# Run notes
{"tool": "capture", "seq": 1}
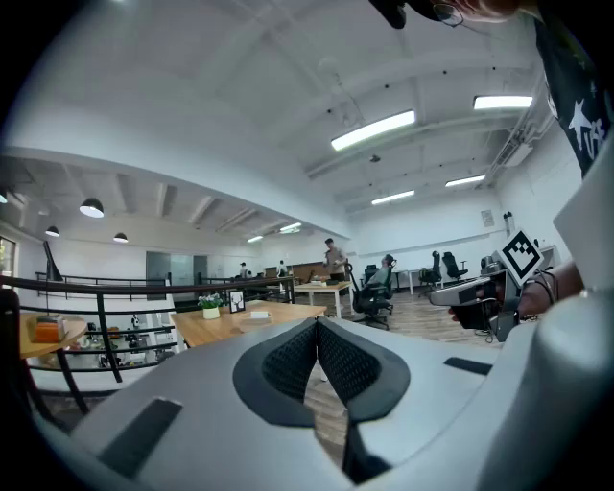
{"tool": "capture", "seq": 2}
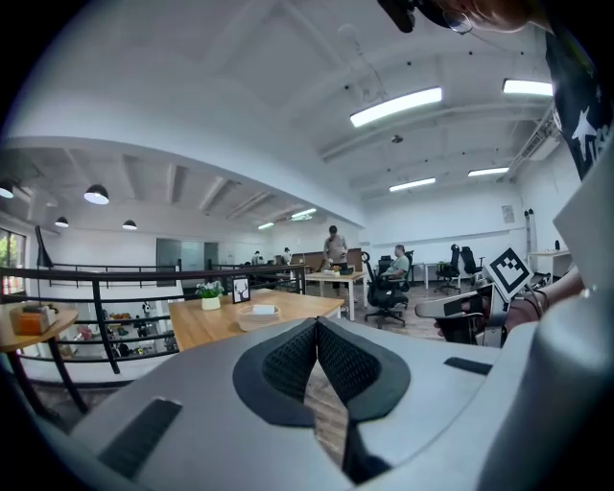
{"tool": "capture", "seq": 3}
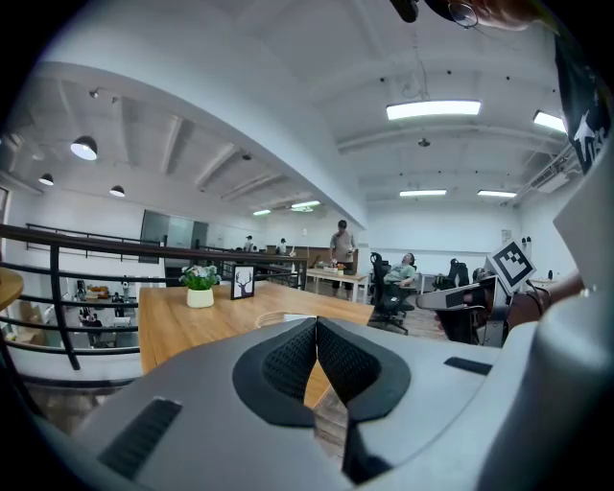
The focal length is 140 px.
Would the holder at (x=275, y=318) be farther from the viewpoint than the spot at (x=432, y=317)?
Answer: no
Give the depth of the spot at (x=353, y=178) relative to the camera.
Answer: Approximately 3.79 m.
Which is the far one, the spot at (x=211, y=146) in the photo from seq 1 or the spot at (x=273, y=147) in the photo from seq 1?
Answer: That would be the spot at (x=273, y=147) in the photo from seq 1.
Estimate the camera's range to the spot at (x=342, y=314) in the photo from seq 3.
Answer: The camera is 0.71 m from the spot at (x=342, y=314) in the photo from seq 3.
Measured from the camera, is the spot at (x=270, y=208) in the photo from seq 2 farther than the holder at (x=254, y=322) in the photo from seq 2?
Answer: yes
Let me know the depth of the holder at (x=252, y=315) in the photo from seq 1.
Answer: About 0.78 m from the camera.
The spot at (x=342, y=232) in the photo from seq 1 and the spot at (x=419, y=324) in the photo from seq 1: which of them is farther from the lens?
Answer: That's the spot at (x=342, y=232) in the photo from seq 1.
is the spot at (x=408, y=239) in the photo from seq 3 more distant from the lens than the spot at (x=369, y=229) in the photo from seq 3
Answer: no
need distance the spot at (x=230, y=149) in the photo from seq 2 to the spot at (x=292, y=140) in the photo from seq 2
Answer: Close to 1.39 m.
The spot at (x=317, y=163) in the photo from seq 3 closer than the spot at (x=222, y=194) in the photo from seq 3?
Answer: yes
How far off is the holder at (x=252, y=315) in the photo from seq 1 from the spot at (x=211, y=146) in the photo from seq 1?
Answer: Best guess: 2.22 m.
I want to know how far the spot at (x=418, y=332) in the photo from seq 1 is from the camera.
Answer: Approximately 1.66 m.
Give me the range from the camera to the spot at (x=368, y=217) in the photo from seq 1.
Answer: It's about 5.35 m away.
